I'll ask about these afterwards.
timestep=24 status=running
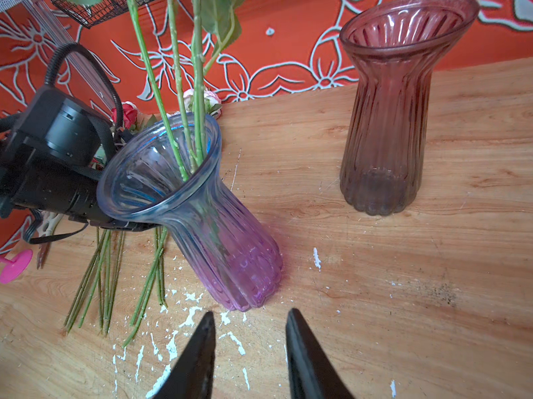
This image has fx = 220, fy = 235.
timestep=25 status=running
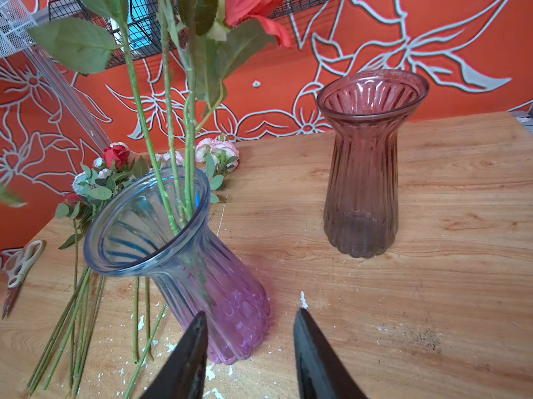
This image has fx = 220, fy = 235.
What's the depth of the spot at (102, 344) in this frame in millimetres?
337
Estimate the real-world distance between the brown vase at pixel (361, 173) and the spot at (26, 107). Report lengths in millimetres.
900
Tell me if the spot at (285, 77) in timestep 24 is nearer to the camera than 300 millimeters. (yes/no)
No
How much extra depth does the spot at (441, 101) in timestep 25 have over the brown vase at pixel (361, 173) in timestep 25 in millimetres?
268
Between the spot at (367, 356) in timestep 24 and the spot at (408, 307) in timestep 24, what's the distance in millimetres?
68
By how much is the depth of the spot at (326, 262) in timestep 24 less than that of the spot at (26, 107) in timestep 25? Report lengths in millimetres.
285
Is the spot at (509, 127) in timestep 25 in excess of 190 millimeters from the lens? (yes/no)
Yes
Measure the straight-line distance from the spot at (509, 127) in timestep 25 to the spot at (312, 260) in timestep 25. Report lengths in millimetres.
462
